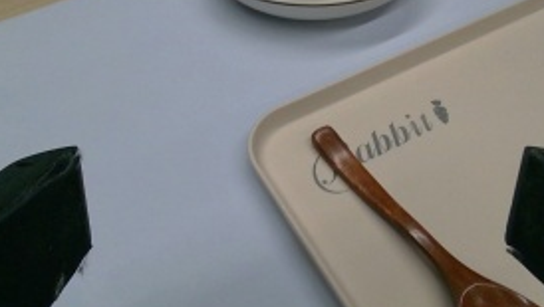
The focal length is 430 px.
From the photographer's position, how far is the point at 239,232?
236 millimetres

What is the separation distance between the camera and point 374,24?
0.334 m

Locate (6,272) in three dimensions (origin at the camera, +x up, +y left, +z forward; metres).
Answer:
(-0.018, 0.040, 0.064)

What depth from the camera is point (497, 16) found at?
31.6 cm

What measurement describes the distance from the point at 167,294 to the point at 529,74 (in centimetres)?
26.9

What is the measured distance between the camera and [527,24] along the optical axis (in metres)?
0.321

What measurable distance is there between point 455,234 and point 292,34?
18.9cm

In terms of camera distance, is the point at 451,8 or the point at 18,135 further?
the point at 451,8

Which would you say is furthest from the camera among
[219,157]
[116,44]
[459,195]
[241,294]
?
[116,44]

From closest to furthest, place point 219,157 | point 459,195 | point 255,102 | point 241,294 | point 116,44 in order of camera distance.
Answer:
1. point 241,294
2. point 459,195
3. point 219,157
4. point 255,102
5. point 116,44

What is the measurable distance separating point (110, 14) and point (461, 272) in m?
0.328

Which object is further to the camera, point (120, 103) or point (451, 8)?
point (451, 8)

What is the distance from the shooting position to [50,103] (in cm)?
30.4

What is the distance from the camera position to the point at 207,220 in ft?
0.791

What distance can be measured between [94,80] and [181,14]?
9.2cm

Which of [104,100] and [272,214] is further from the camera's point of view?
[104,100]

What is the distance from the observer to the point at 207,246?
0.759 ft

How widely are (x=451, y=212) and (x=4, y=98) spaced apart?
1.020 ft

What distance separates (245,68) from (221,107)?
1.62 inches

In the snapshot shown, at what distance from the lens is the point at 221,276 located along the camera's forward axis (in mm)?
221

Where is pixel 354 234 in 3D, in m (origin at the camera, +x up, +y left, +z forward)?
(-0.043, -0.044, 0.230)

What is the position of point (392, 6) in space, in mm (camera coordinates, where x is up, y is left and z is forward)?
(117, -96, 346)

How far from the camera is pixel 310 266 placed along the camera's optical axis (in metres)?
0.222
